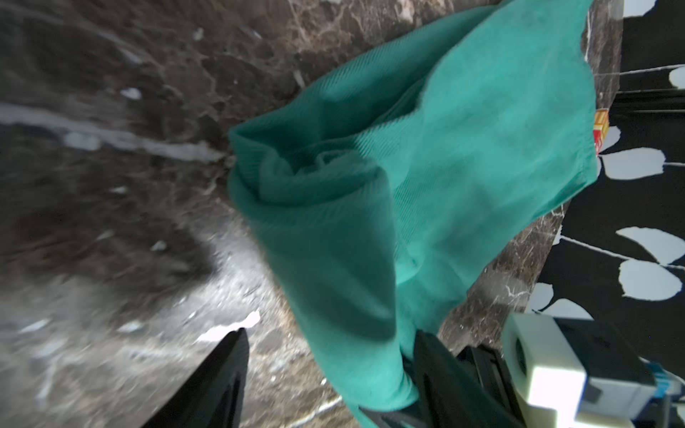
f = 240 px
Query: How far do you reckon point (572, 242) is from point (617, 352) in cm? Reply in plain English.
Result: Between point (572, 242) and point (617, 352), the distance is 59.6cm.
Query: How far do you reckon point (551, 306) is from point (75, 366) in cm? Reply in plain English.
Result: Between point (551, 306) and point (75, 366), the distance is 75.2cm.
Query: How far do you reckon point (79, 293) is from point (475, 122) in cm? Reply in plain English.
Result: Between point (79, 293) and point (475, 122), the distance is 22.2cm.
Query: So which is further, point (572, 242) or point (75, 366)? Reply in plain English.
Result: Of point (572, 242) and point (75, 366), the more distant from the viewpoint is point (572, 242).
Query: Estimate the extra distance from the camera to point (475, 122) compared with point (617, 352). (in cm) Reply in plain English.
Result: Along the optical axis, point (475, 122) is offset behind point (617, 352) by 6.7cm.
Query: Tell me: point (79, 293) or point (551, 306), which is nearer the camera? Reply in plain English.
Result: Comparing point (79, 293) and point (551, 306), the smaller distance from the camera belongs to point (79, 293).
